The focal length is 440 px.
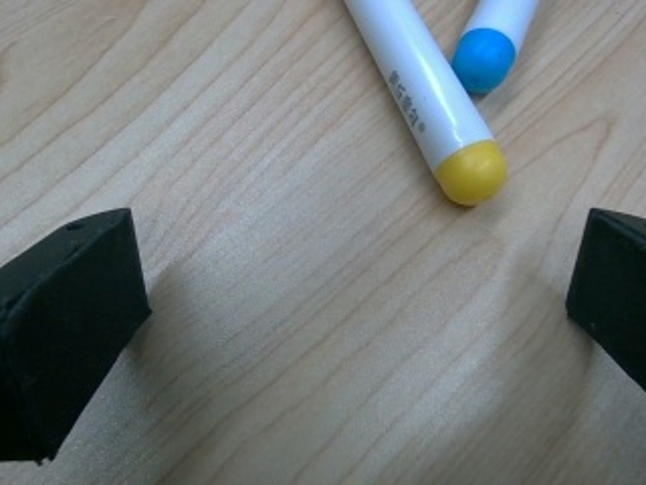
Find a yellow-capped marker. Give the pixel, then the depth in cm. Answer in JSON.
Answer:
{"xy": [431, 100], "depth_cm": 9.9}

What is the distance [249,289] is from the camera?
3.81 inches

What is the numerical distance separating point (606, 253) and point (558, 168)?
39 millimetres

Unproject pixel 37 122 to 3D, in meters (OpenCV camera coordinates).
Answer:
(-0.074, -0.031, 0.113)

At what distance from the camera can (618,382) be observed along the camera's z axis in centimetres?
8.9

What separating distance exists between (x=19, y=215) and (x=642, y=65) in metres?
0.167

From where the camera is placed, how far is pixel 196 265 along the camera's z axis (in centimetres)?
9.9

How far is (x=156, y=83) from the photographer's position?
0.386 ft

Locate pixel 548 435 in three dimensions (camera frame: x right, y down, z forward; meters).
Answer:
(0.045, 0.038, 0.086)

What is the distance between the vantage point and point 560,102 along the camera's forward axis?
0.115 metres

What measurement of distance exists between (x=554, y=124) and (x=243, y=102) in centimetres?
8.1

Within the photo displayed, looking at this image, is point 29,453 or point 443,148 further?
point 443,148

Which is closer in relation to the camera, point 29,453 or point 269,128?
point 29,453

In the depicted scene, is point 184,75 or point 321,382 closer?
point 321,382

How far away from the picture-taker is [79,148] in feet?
0.361

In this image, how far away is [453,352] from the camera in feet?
0.301

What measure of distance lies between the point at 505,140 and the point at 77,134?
4.29 inches

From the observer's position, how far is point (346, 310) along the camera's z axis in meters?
0.095
